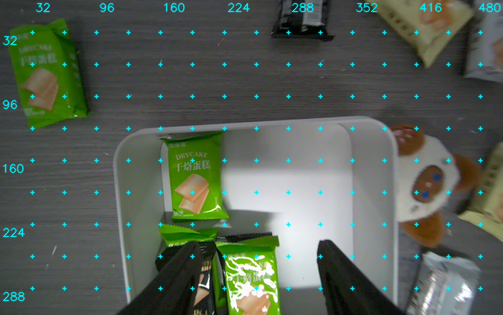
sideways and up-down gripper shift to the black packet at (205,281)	left 37 mm and down 54 mm
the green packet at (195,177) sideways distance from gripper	left 48 mm
